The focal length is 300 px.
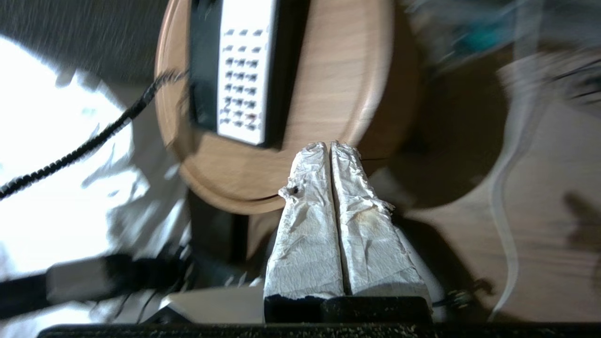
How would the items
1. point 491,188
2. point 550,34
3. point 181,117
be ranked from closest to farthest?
point 181,117
point 550,34
point 491,188

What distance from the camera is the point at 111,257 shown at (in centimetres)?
60.7

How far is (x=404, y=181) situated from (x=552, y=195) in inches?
13.25

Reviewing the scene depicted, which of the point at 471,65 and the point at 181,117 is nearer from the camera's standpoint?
the point at 181,117

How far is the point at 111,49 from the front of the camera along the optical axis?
2.217ft

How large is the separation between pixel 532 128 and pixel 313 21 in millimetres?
627

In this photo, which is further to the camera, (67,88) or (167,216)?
(167,216)

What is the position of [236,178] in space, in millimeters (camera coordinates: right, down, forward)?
(-95, 10, 435)

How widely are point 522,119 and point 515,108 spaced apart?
0.03 m

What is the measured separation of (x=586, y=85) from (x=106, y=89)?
103.7 centimetres

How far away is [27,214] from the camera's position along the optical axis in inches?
28.26

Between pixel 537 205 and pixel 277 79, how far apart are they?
0.70 m

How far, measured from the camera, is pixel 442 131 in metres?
0.82

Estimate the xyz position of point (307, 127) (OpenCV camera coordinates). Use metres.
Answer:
(0.006, -0.050, 0.350)

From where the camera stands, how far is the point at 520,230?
0.71 meters

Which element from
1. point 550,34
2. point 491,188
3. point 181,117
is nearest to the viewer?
point 181,117

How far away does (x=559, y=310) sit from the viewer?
669 mm

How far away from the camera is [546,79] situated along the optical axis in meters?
0.66

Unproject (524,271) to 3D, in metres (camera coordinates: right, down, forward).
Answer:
(0.520, 0.234, 0.703)

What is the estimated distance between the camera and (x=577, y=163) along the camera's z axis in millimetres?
642

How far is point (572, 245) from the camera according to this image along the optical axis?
65.2 cm

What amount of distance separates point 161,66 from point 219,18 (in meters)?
0.21
